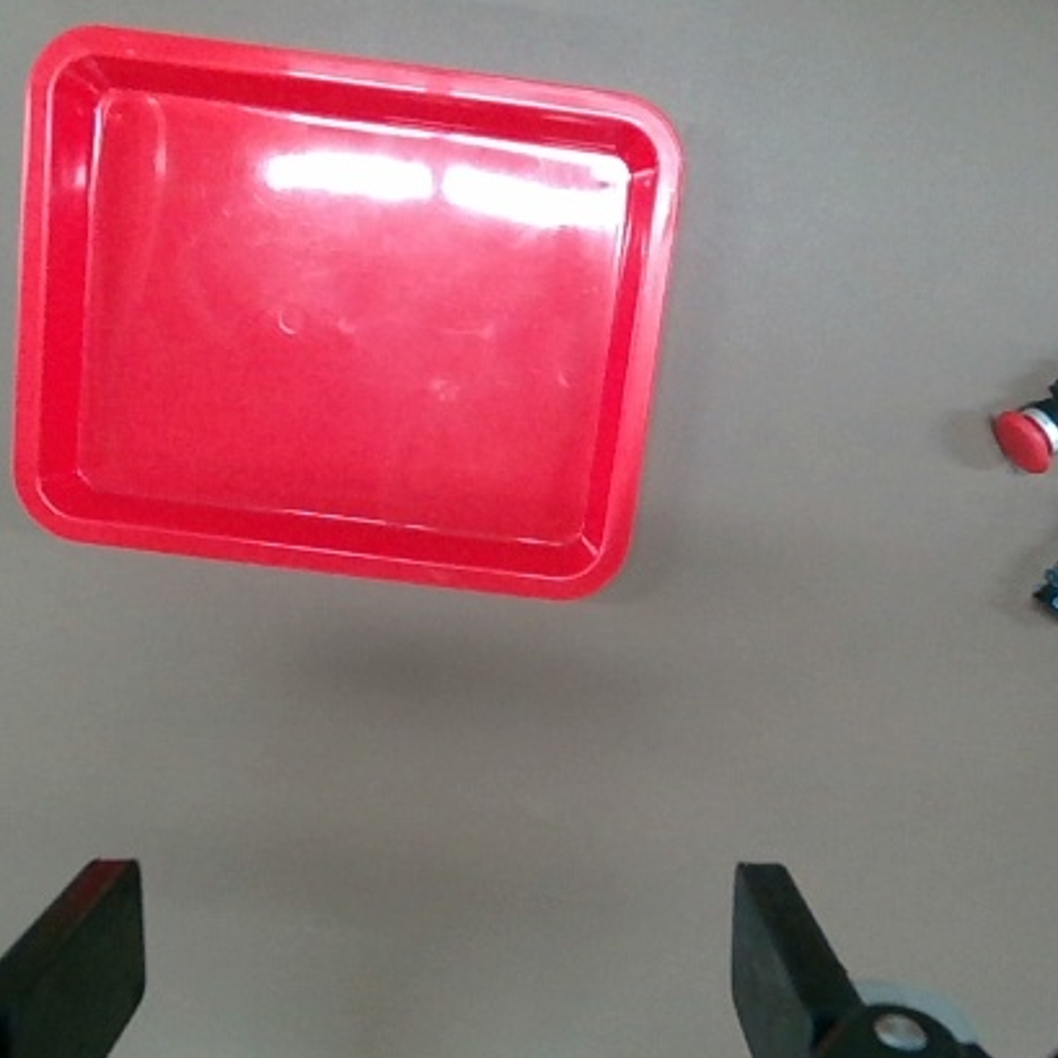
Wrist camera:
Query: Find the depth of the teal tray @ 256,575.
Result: I'd need a view that shows the teal tray, and this one doesn't.
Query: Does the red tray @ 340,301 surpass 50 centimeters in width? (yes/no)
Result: No
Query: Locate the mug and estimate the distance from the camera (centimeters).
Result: The camera can't see the mug from here.
